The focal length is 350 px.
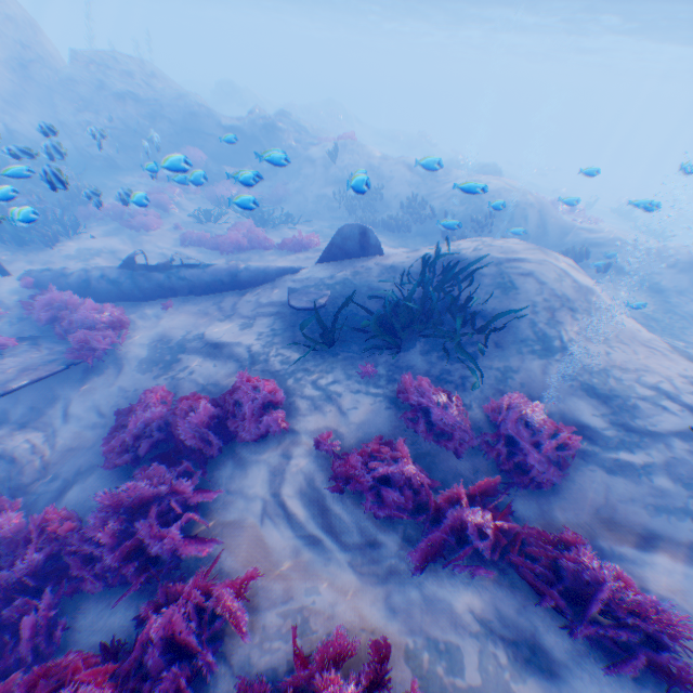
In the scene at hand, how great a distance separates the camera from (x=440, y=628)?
3.49 meters

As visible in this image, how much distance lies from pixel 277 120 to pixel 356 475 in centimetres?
2468

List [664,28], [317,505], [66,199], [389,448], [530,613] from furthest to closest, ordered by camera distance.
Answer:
[664,28] → [66,199] → [389,448] → [317,505] → [530,613]

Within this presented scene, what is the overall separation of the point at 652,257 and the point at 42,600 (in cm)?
1813

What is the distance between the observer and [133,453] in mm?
5578

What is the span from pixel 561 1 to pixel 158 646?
40.0m

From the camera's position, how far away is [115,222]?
1451 cm

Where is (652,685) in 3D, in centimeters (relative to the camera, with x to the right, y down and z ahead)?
(285, 316, 323)

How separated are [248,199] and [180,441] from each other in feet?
17.4

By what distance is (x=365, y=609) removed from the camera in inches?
144

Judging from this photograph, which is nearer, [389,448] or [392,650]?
[392,650]

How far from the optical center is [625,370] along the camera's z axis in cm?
591

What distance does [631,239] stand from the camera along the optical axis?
43.9 feet

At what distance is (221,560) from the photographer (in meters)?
4.14

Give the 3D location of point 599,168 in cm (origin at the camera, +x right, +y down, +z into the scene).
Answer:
(4462, -3144, 6116)

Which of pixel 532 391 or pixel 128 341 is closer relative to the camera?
pixel 532 391

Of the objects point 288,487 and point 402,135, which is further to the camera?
point 402,135

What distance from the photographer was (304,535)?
169 inches

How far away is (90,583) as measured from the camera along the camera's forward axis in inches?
163

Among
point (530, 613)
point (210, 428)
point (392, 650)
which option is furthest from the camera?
point (210, 428)

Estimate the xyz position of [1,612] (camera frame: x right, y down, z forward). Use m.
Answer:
(-3.90, 3.00, 3.91)

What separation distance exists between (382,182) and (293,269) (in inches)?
433

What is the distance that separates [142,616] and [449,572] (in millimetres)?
3447
